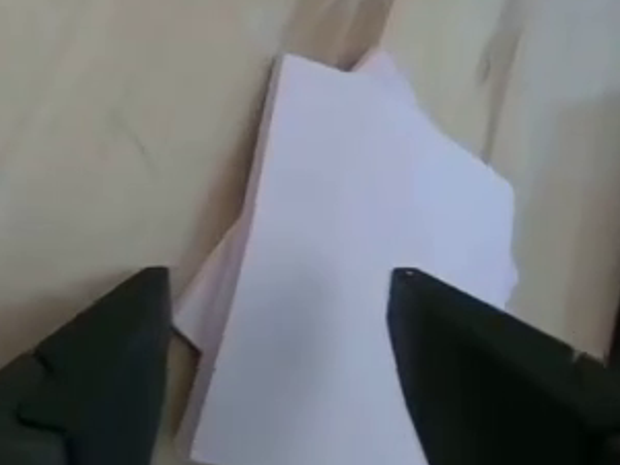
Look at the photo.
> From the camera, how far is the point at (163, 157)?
98 mm
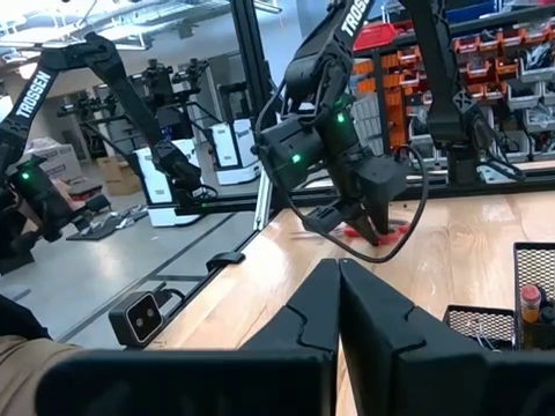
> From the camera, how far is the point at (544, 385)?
33 mm
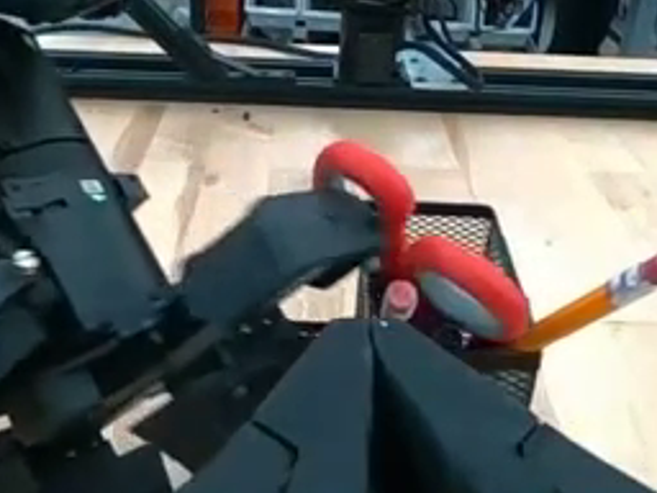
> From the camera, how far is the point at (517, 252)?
493 mm
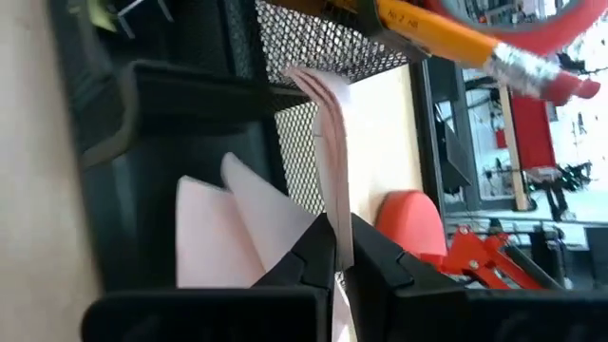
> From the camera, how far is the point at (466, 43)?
81 mm
